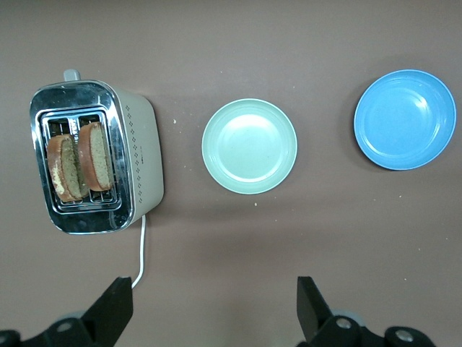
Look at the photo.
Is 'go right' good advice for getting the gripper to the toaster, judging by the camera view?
no

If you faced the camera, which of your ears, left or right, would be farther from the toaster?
left

